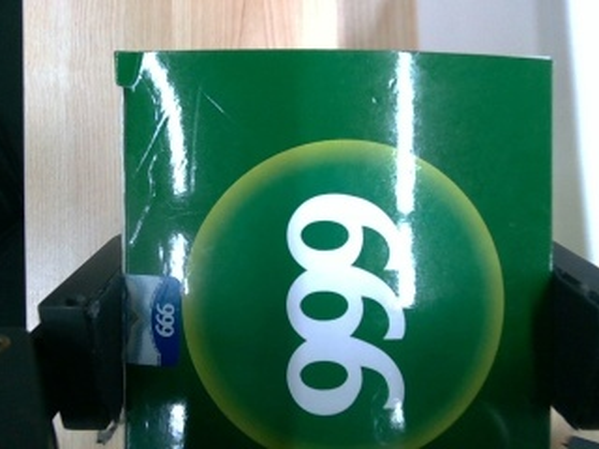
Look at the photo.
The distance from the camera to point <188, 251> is 0.073 metres.
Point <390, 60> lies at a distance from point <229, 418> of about 0.071 metres.
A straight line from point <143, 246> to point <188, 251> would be 0.008 metres long.
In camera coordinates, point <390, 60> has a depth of 0.071 metres.
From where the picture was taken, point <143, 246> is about 0.073 metres away.
